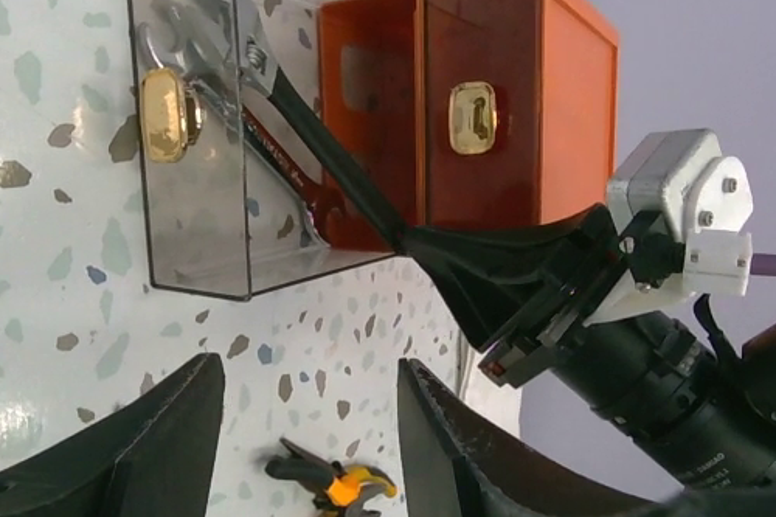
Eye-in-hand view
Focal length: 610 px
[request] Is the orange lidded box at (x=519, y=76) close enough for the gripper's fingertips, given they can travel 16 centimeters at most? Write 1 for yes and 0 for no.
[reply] 0
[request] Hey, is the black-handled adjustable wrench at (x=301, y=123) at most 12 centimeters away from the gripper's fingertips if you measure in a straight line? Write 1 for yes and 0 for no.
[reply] 0
